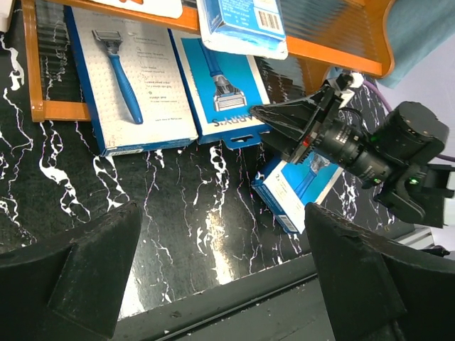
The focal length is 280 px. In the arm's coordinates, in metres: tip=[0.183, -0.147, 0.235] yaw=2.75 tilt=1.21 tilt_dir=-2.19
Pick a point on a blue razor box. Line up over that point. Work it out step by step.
Blue razor box: pixel (223, 82)
Where the gripper would land: (127, 232)
Offset right in the image ≈ 0.091 m
Offset up in the image ≈ 0.209 m
Image right, in the arm's axes = (cos(yaw), sin(yaw)) = (cos(2.75), sin(2.75)) = (-0.924, 0.382)
Image up, in the arm's axes = (-sin(yaw), cos(yaw)) = (-0.382, -0.924)
Move = offset right * image right + offset up * image up = 0.091 * (-0.924, 0.382) + 0.209 * (-0.382, -0.924) = (-0.164, -0.158) m
Goal = tip + move = (0.183, -0.147) + (-0.164, -0.158) = (0.019, -0.305) m
Length of the move = sqrt((-0.164)^2 + (-0.158)^2) = 0.228 m
Lined up to begin with (within 0.02 m)? 0.228 >= 0.02, so no
